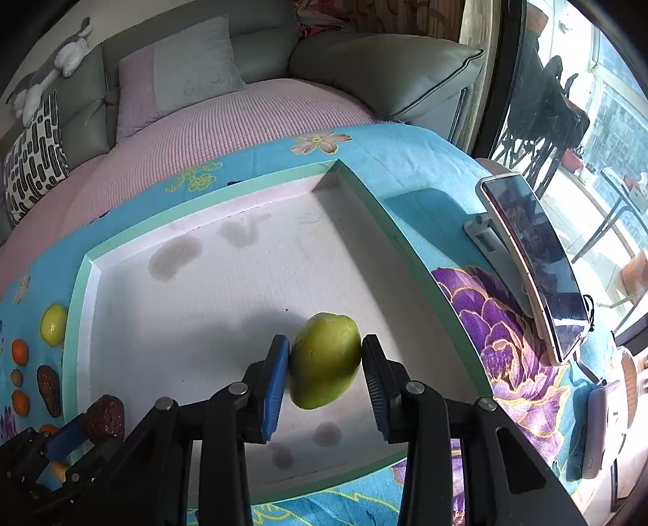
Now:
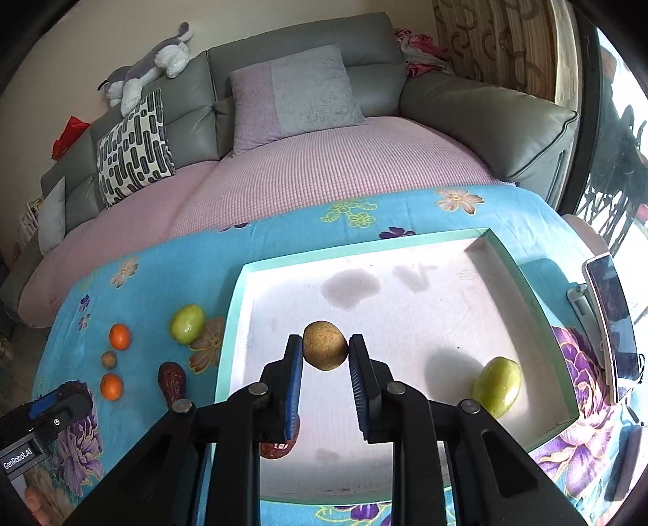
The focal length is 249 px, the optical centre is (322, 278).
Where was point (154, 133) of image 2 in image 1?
[49, 137]
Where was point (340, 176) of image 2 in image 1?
[198, 143]
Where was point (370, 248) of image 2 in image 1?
[191, 207]
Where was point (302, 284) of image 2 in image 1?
[134, 263]
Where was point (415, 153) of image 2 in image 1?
[283, 105]
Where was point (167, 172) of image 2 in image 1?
[61, 175]
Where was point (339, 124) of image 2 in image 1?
[216, 93]
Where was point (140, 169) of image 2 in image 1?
[38, 178]
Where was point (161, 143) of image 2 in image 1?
[55, 146]
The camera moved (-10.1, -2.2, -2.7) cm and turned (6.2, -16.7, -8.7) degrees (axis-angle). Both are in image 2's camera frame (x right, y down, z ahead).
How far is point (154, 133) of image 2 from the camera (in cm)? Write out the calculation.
Same point in image 1: (49, 137)
Lens distortion: too large to triangulate
Depth by eye ≈ 65.5 cm
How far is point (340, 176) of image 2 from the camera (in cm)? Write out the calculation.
Same point in image 1: (198, 143)
Lens distortion: too large to triangulate
Depth by eye ≈ 43.1 cm
